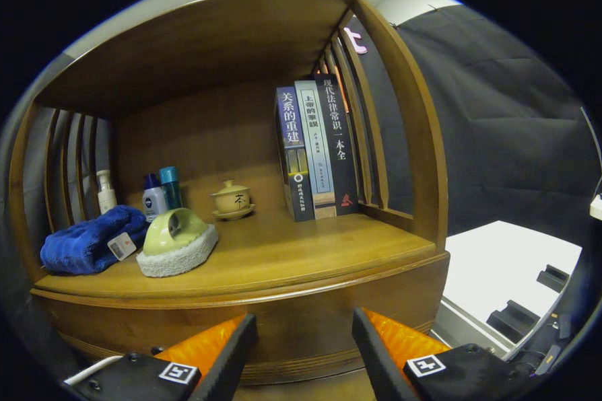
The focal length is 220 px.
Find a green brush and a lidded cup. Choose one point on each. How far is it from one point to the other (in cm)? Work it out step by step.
Green brush: at (178, 243), depth ~ 19.2 cm
Lidded cup: at (231, 199), depth ~ 41.5 cm
Gap across the image ~ 8.3 cm
Depth gap = 41.5 - 19.2 = 22.3 cm
Total distance = sqrt(gap across the image**2 + depth gap**2) = sqrt(8.3**2 + 22.3**2) = 23.8 cm
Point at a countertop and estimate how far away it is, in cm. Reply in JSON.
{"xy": [293, 253], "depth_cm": 21.0}
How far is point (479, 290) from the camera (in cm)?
26.8
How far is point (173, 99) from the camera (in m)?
0.409
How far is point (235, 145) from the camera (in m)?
0.474
